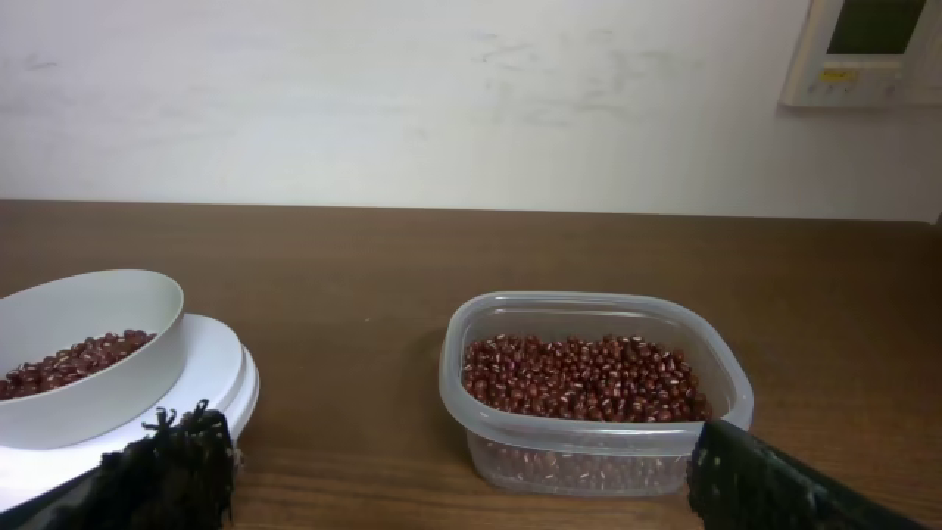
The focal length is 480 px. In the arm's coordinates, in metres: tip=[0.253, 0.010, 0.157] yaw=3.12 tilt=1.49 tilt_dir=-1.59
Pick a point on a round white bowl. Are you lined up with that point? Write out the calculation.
Round white bowl: pixel (83, 306)
Spot straight below the gripper: below the picture
Gap right in the picture ≈ -0.254 m
Gap up in the picture ≈ 0.191 m
Picture right, in the arm's axes = (cos(yaw), sin(yaw)) = (cos(3.12), sin(3.12)) = (-1.000, 0.022)
Picture up, in the arm's axes = (-sin(yaw), cos(yaw)) = (-0.022, -1.000)
Move = gap right · picture right + gap up · picture up = -0.254 · (-1.000, 0.022) + 0.191 · (-0.022, -1.000) = (0.250, -0.197) m
Goal = tip + move = (0.253, 0.010) + (0.250, -0.197) = (0.503, -0.187) m
Distance to move = √(0.250² + (-0.197)²) = 0.318 m
Lined up (within 0.02 m)? 0.318 ≥ 0.02, so no
